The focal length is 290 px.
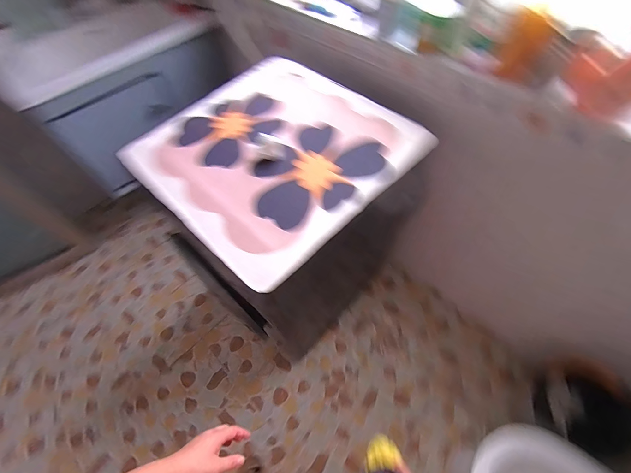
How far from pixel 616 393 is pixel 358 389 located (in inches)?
34.17

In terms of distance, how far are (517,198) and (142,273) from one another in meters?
1.75

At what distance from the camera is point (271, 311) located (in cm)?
112.7

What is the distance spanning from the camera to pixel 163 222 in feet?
5.67

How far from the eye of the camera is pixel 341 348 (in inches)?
51.01

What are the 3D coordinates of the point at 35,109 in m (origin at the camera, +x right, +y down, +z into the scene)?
(-0.986, -0.448, 1.023)

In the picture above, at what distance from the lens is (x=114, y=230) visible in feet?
6.21

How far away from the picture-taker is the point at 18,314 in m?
1.55

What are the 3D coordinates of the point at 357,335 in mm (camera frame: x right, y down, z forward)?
(191, 450, 1313)

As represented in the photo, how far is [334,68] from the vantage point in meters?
1.05

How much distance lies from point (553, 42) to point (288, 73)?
0.68 meters

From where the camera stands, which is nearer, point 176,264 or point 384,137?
point 384,137

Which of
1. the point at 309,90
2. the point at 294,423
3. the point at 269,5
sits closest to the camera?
the point at 309,90

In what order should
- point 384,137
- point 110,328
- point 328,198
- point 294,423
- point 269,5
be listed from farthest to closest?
1. point 110,328
2. point 294,423
3. point 269,5
4. point 384,137
5. point 328,198

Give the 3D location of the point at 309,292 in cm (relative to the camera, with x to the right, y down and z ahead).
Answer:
(-2.5, 22.7, 118.4)

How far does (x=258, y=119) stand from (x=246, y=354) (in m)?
1.01

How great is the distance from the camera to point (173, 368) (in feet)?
4.30

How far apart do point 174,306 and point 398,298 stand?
3.689 ft

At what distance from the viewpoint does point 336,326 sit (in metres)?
1.32

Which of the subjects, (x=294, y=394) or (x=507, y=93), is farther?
(x=294, y=394)

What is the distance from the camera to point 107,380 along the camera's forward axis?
1299 mm

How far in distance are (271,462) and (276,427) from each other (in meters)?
0.11

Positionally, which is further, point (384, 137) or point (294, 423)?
point (294, 423)
